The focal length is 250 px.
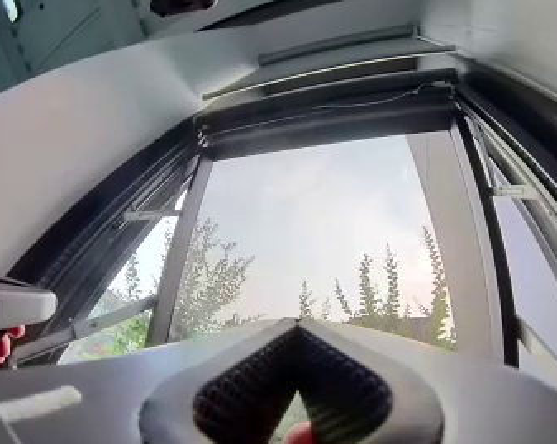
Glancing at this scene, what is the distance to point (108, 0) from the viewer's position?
4.037 ft

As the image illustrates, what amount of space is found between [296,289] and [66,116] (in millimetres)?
546

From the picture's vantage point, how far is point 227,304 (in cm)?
51.5

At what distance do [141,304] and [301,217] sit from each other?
40.1 cm

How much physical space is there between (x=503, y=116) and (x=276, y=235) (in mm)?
465

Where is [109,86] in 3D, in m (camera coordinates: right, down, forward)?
(-0.370, -0.283, 0.445)

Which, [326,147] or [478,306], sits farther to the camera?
[326,147]

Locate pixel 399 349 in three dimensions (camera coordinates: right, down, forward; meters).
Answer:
(0.042, 0.046, 0.080)

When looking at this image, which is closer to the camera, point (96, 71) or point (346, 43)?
point (96, 71)

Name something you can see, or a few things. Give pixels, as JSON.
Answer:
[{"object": "head rail", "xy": [333, 81]}]

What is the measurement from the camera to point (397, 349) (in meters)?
0.08

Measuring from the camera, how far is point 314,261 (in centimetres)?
48.5

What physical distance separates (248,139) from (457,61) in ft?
1.84

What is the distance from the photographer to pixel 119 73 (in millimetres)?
460

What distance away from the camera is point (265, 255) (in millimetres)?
531

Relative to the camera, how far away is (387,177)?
0.50 m

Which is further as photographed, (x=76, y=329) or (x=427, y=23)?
(x=427, y=23)

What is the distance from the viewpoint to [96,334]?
0.42 meters
